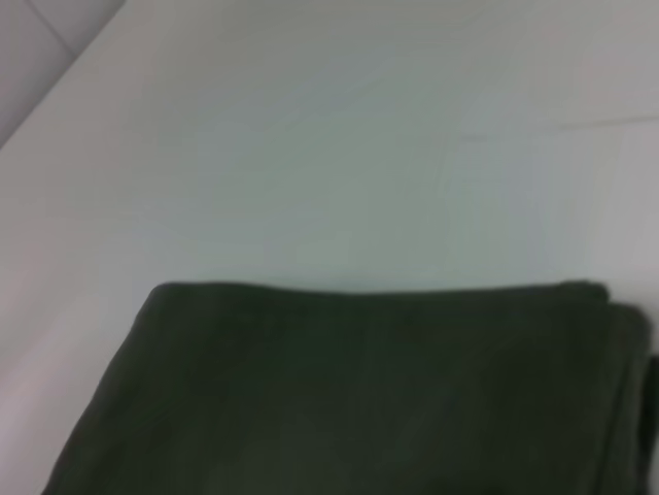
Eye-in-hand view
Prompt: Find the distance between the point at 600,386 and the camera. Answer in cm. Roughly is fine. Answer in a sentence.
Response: I'd estimate 20 centimetres.

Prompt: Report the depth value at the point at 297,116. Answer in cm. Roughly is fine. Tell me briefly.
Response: 46 centimetres or so.

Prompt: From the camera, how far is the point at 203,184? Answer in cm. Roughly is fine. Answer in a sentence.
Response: The point at 203,184 sits about 46 centimetres away.

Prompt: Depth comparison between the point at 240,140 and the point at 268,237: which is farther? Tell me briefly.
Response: Looks like the point at 240,140.

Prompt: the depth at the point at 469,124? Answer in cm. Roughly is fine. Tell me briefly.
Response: Somewhere near 36 centimetres.

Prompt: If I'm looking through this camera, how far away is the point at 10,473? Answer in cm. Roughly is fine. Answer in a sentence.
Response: It's about 35 centimetres away.

